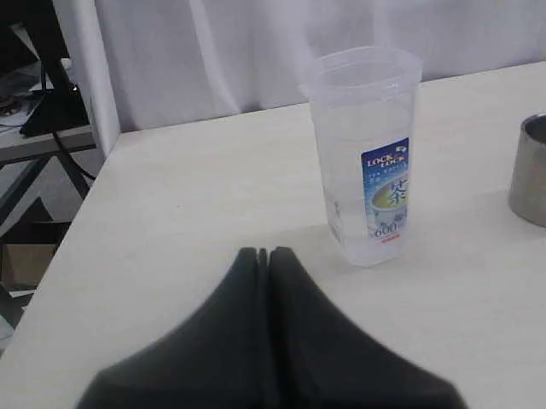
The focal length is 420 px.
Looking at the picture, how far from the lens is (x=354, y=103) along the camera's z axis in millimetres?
275

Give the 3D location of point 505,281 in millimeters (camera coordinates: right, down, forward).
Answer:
(182, 75, 331)

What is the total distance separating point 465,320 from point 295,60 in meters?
0.448

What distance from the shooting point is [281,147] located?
0.568 metres

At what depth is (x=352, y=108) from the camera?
0.278m

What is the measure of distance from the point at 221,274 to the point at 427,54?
1.580 ft

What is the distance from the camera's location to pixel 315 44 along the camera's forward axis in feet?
2.060

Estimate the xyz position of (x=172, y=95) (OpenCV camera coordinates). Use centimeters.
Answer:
(-15.3, -13.9, 65.4)

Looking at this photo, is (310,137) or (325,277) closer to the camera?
(325,277)

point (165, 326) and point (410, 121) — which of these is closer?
point (410, 121)

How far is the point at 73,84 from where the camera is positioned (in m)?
0.767

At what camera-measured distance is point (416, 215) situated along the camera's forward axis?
1.349 ft

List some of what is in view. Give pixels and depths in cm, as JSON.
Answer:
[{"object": "jug", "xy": [368, 153], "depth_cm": 29.7}]

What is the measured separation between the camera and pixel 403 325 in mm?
313

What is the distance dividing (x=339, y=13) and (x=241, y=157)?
0.252 meters

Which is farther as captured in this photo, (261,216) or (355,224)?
(261,216)

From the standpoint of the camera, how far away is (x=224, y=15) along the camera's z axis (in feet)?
1.930

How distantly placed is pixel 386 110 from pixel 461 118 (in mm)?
327
